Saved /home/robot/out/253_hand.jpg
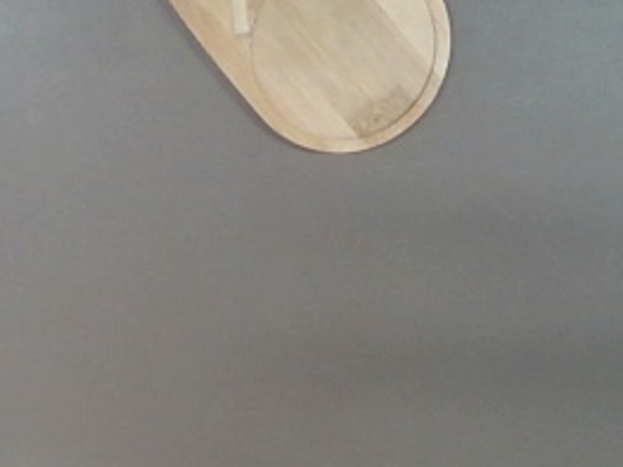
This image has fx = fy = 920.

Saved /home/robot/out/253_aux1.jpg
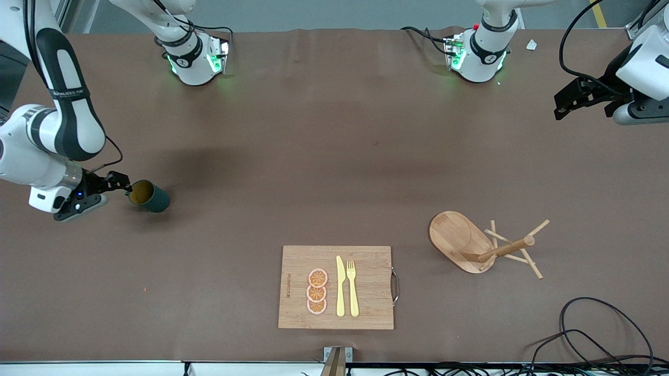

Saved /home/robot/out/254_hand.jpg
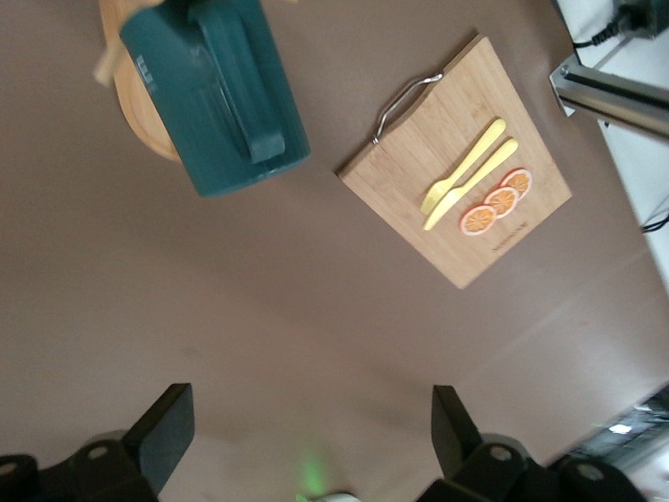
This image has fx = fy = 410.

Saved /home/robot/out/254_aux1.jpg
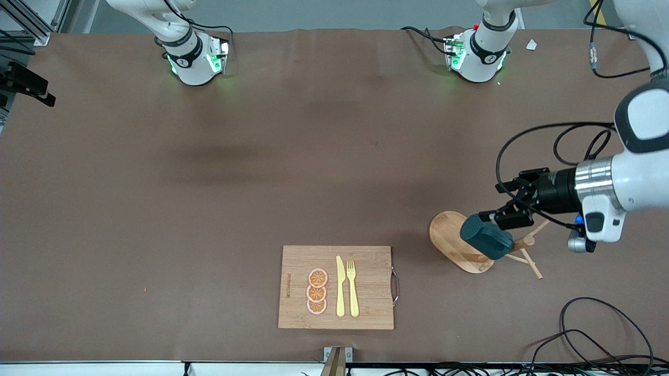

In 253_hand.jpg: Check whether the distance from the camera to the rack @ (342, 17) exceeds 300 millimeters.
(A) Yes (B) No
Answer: A
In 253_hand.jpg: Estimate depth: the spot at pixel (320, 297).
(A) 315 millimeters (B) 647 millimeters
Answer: B
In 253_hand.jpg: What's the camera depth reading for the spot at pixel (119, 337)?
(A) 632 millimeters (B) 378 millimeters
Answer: A
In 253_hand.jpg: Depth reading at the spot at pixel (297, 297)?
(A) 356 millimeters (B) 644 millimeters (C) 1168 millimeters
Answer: B
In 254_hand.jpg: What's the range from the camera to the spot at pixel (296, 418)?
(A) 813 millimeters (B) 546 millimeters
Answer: A
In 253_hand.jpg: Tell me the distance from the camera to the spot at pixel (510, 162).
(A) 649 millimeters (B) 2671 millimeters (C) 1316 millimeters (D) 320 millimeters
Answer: A
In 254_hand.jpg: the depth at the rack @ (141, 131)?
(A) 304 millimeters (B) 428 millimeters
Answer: B
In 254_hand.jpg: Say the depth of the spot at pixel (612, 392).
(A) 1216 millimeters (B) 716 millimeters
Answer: A
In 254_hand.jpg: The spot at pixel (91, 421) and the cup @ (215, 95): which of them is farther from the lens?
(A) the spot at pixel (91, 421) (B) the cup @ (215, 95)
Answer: A
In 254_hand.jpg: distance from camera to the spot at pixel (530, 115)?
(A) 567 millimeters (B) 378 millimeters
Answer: A
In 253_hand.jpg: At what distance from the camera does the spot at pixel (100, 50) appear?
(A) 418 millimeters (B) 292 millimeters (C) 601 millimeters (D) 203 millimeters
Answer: C
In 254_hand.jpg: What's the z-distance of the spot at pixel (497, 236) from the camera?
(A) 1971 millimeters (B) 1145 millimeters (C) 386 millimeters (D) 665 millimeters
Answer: D
